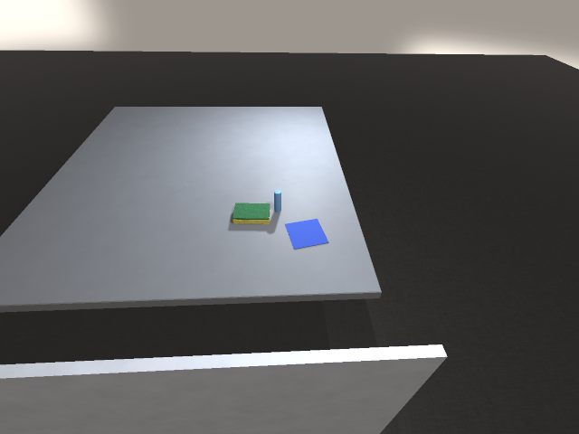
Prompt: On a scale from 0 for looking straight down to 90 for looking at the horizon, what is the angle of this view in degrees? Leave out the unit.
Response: 47

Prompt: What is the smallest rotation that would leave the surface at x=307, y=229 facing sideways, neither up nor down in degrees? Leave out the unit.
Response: 90

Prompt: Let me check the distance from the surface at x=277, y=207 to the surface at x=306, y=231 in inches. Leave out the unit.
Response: 5

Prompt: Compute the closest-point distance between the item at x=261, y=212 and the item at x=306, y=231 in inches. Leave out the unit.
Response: 2

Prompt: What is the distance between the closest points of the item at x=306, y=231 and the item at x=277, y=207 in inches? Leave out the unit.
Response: 2

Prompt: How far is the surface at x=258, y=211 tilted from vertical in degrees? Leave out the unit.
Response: 90

